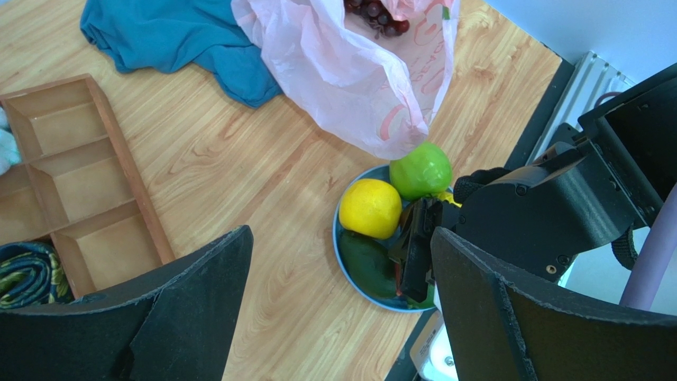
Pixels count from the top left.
- teleop check: sideways distance from claw to the wooden compartment tray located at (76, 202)?
[A] right 32 centimeters [B] left 32 centimeters
- B
- How far is it, along the gripper's heading, from the fingertips to the wooden compartment tray?
[A] 17 centimeters [B] 26 centimeters
- A
- How far would the fingers have to move in a straight line to touch the plastic bag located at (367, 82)?
[A] 16 centimeters [B] 24 centimeters [C] 10 centimeters
- B
